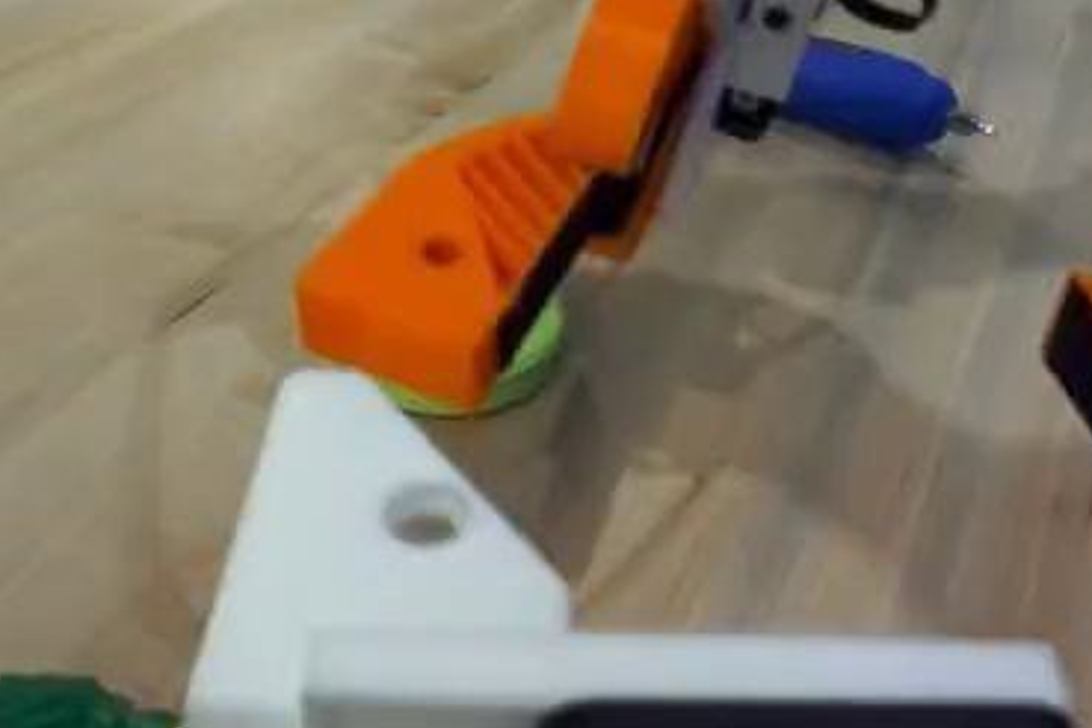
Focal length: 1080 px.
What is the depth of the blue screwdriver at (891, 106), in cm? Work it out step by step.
Actual span ≈ 4.8 cm
Edge pixels: (878, 150), (907, 60)
Span in the image = √((907 − 878)² + (150 − 60)²) = 95 px
Depth = focal length × actual span / span in the image = 1080 × 4.8 / 95 = 54.6 cm
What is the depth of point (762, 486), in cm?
37.7
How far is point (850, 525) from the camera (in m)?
0.367
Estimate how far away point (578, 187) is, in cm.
22.5
